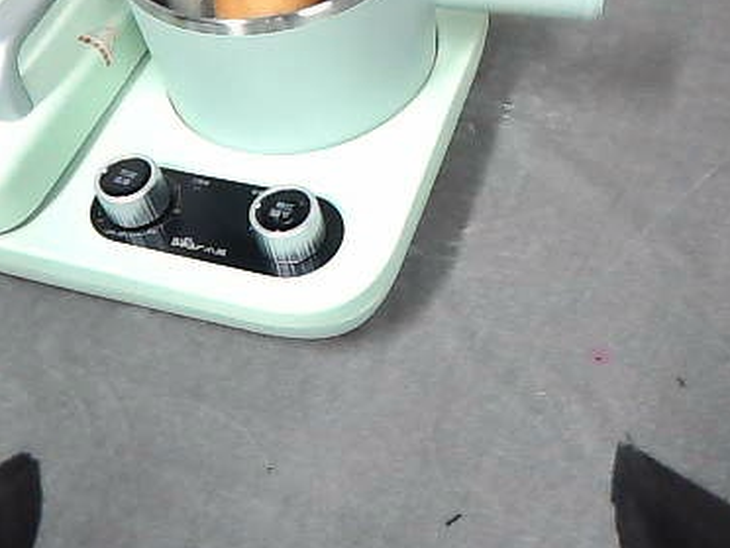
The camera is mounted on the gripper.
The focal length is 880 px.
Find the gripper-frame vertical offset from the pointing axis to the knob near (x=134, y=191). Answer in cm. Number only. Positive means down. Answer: 4.8
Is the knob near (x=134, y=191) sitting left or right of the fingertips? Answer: left
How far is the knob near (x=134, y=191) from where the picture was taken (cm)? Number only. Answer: 42.8
